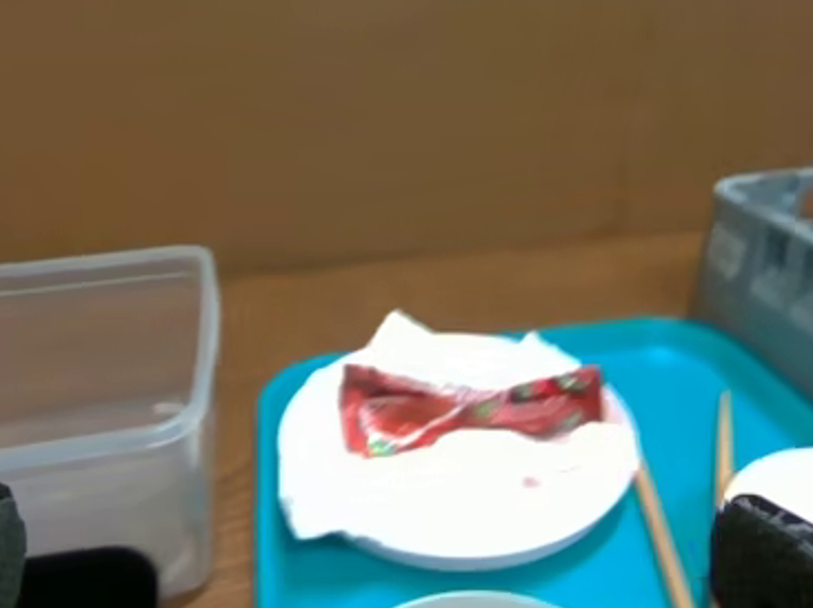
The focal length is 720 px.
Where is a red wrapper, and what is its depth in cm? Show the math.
Position in the image: (400, 411)
Endpoints: (340, 410), (602, 412)
Span in the image = sqrt((602 - 340)**2 + (412 - 410)**2) = 262 px
Actual span ~ 13.5 cm
Distance = focal length * actual span / span in the image = 720 * 13.5 / 262 = 37.1 cm
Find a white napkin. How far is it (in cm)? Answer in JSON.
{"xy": [352, 495], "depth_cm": 35.2}
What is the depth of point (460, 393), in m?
0.37
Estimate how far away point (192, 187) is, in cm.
60.2
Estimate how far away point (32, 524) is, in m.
0.28
